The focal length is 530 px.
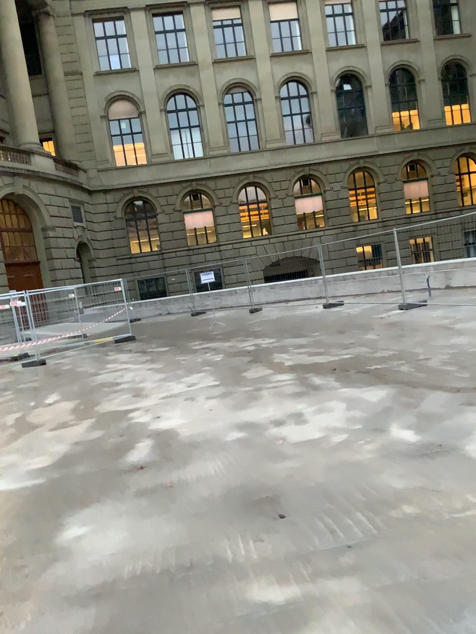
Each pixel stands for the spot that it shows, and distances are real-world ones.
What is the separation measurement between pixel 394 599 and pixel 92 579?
1495 millimetres

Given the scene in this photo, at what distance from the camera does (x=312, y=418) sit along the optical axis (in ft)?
16.0

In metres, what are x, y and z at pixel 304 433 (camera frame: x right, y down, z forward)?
(0.58, 1.06, 4.50)

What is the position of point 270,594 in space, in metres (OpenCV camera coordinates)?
(0.15, 1.27, 2.34)

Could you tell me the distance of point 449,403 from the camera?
469cm

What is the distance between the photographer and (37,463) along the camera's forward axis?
4699 millimetres

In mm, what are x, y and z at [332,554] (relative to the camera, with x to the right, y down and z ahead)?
(470, 1208, 2592)

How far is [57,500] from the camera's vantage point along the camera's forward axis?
3834mm

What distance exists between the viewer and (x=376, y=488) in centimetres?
327

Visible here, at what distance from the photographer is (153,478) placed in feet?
13.1

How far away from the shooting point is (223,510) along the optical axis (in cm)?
329

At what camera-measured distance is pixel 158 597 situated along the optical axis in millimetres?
2453

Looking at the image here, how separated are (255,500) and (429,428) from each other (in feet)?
5.33

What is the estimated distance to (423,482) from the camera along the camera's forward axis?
3.23 metres
